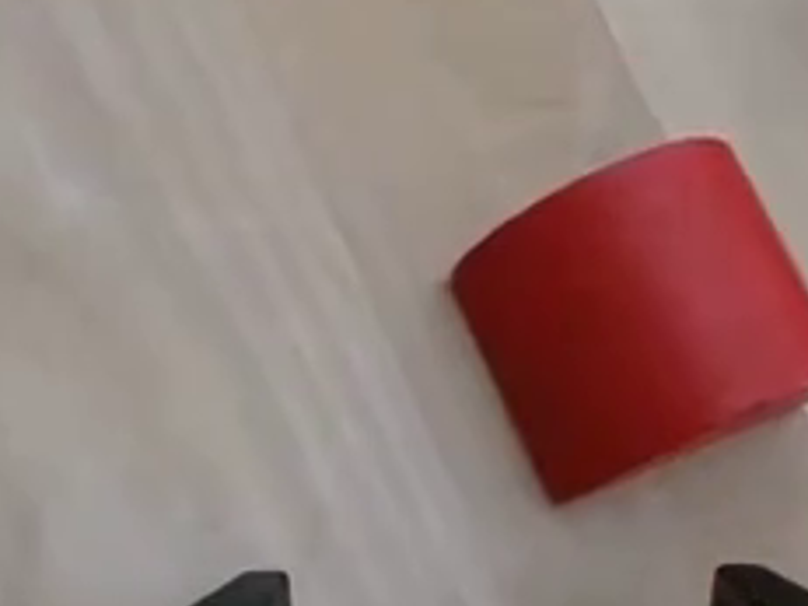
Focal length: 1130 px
gripper opening for the red cylinder ... 3.5 centimeters
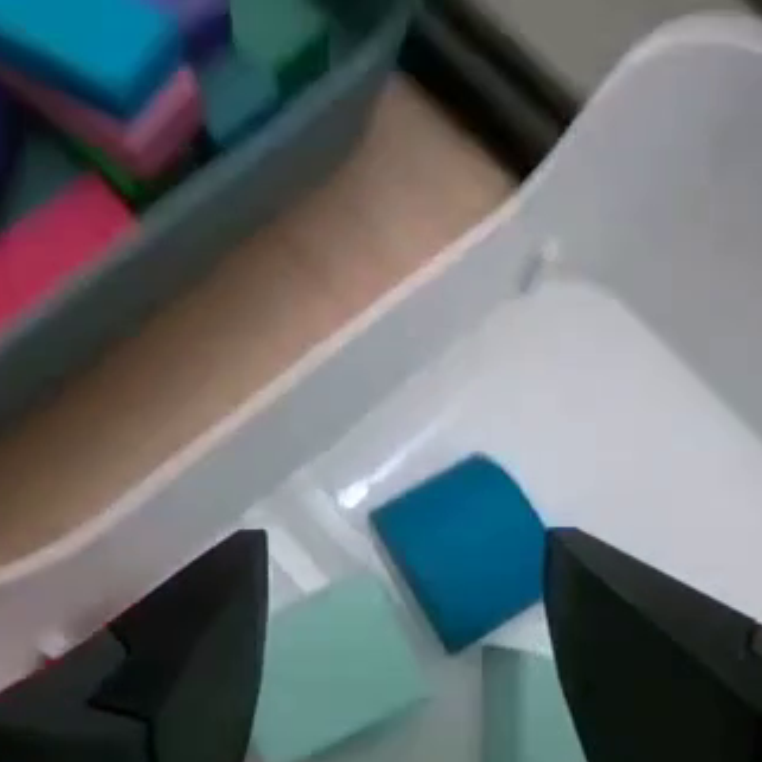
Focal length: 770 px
gripper opening for the blue block at x=459, y=530 ... 3.2 centimeters
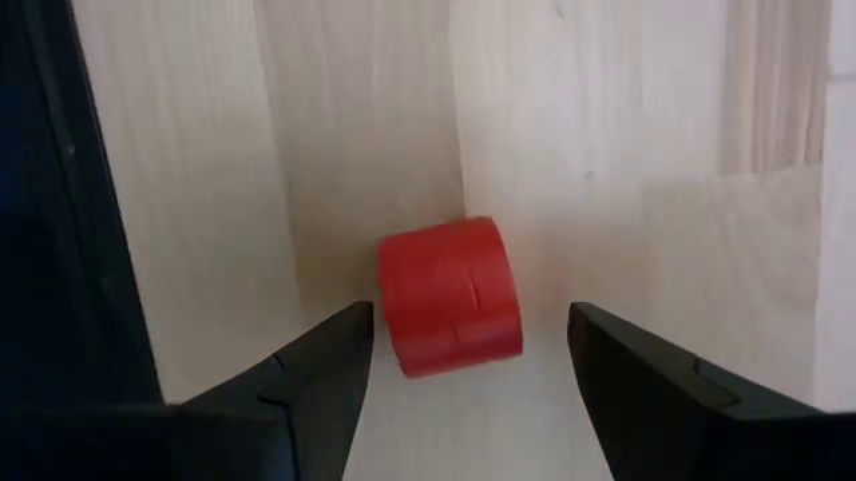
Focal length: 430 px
gripper opening for the red block ... 2.8 centimeters
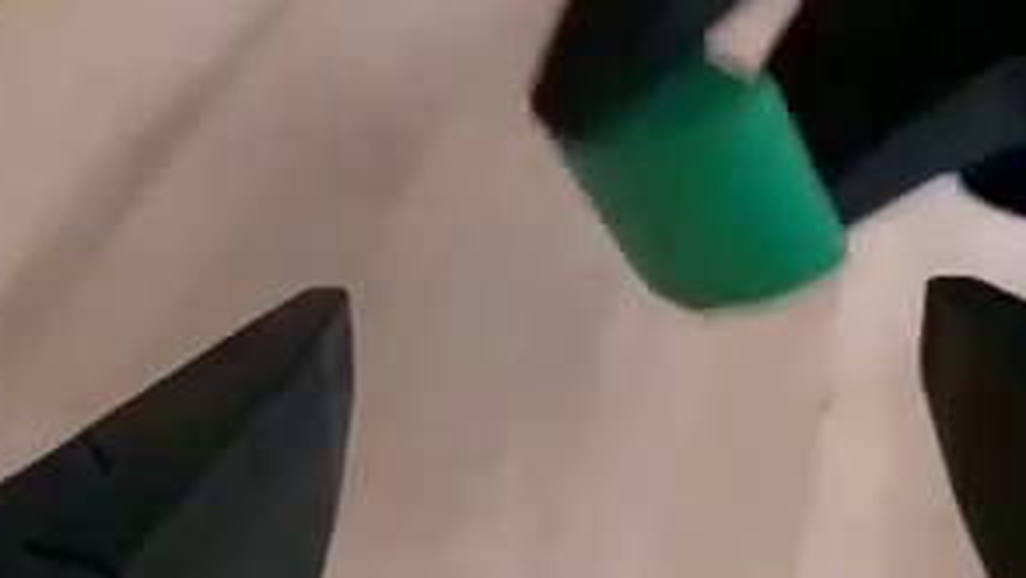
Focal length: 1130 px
gripper opening for the green wooden half-cylinder block ... 2.5 centimeters
